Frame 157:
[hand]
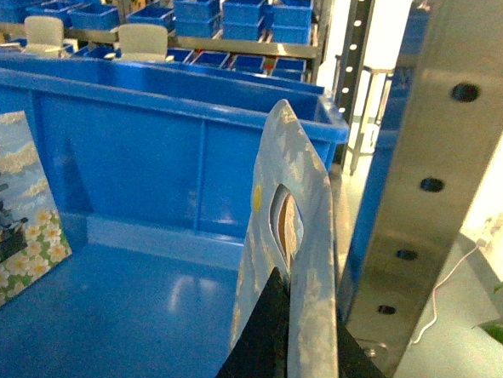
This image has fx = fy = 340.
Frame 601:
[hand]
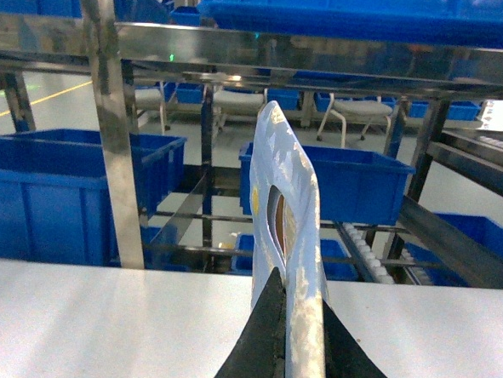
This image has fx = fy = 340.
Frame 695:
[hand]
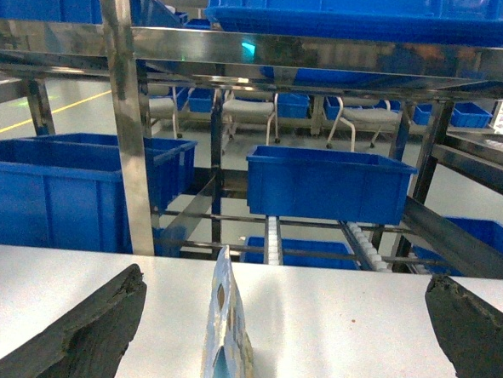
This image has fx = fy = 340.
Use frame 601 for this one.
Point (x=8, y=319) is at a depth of 45 centimetres.
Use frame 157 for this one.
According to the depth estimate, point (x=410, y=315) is 23 centimetres from the camera.
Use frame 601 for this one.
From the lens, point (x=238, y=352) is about 7 centimetres away.
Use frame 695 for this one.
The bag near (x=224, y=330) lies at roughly 26 centimetres from the camera.
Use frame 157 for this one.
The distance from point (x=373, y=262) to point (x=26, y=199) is 31 centimetres.
